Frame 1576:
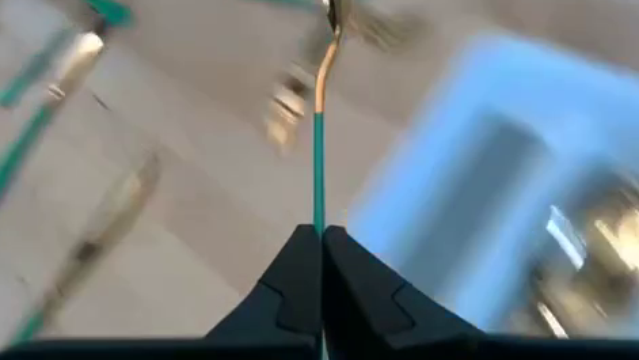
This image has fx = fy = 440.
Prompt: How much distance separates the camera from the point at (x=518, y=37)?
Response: It's roughly 11.4 in from the lens.

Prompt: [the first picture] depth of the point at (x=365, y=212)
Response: 10.6 in or so.

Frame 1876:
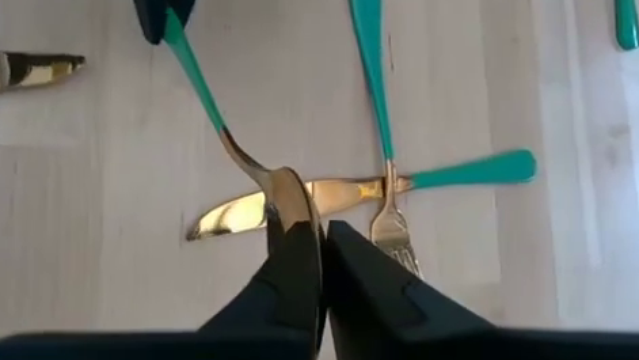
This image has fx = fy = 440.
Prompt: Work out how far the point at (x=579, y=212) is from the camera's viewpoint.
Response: Estimated at 12.7 in.

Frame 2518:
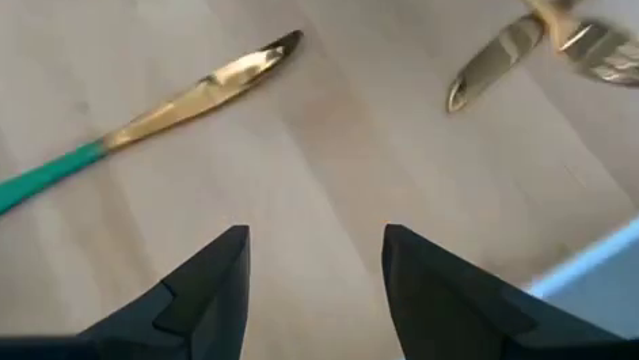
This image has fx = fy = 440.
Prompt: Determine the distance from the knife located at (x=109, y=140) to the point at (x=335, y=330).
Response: Best guess: 6.1 in.

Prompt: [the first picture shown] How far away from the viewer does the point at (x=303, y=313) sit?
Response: 2.5 in, roughly.

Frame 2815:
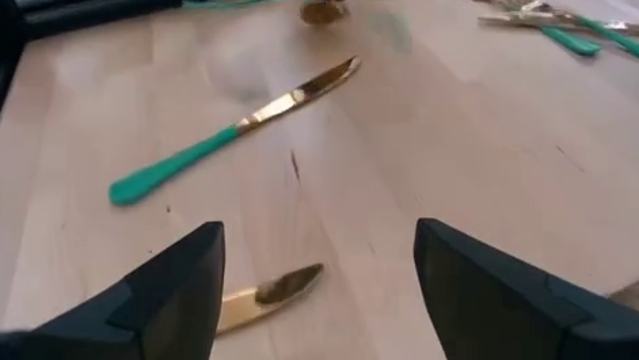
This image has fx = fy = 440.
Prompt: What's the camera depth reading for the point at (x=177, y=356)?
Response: Roughly 2.7 in from the viewpoint.

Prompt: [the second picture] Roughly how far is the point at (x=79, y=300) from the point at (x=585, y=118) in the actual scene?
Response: Roughly 13.8 in.

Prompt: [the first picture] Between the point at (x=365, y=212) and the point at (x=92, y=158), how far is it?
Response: My estimate is 8.6 in.

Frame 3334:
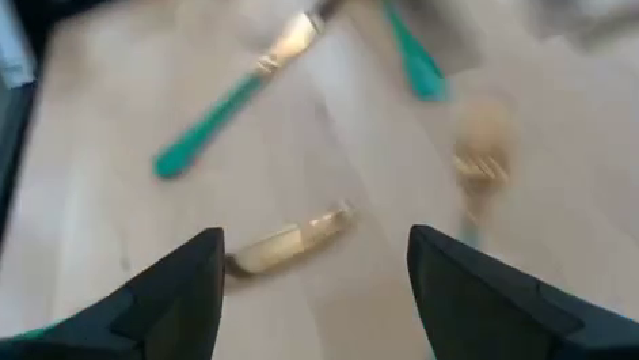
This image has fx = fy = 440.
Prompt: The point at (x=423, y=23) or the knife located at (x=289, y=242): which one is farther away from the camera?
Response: Looks like the point at (x=423, y=23).

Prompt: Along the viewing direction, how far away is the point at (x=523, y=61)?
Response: Estimated at 11.1 in.

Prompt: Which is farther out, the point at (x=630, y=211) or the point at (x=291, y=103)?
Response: The point at (x=291, y=103) is further away.

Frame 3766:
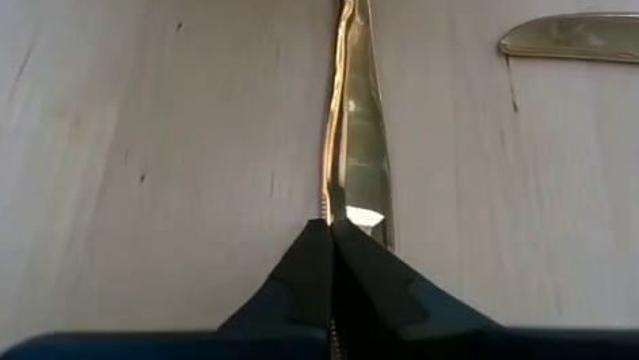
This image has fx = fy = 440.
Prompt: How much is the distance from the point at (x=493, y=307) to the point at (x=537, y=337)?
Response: About 3.0 in, straight-line.

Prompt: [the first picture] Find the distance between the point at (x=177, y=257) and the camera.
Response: The depth is 11.2 in.

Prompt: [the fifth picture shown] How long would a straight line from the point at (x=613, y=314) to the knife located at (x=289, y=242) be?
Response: My estimate is 6.8 in.

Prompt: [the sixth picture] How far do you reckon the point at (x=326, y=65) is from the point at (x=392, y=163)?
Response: Straight line: 1.4 in.

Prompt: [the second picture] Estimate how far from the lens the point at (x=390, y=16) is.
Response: 10.7 in.

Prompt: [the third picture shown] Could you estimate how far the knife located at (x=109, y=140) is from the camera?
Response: Maybe 9.0 in.

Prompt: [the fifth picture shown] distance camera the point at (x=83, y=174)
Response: Somewhere near 11.8 in.

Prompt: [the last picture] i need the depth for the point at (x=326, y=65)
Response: That's 5.0 in.

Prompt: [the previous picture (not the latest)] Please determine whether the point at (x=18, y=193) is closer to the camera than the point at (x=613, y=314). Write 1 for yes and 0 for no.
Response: 0

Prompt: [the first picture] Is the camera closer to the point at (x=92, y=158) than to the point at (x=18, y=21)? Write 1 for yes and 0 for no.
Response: 1

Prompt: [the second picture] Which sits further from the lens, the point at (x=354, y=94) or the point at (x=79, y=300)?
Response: The point at (x=354, y=94) is the more distant one.

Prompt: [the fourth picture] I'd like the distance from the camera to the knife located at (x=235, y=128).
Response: Somewhere near 12.9 in.

